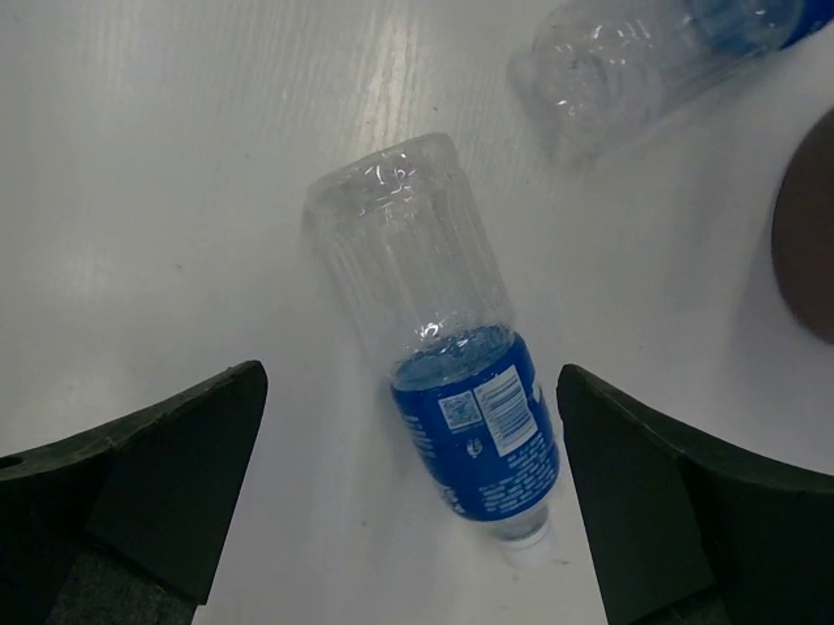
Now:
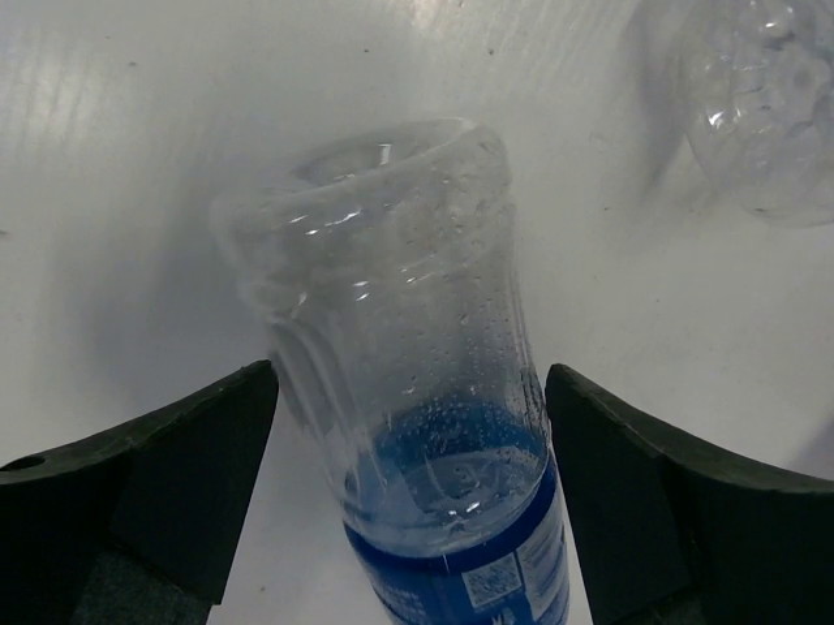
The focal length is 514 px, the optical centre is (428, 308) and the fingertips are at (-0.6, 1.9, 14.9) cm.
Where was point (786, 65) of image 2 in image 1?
[583, 74]
